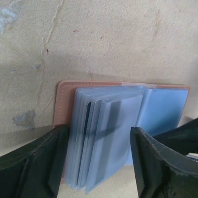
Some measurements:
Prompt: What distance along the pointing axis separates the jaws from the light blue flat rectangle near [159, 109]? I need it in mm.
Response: 38

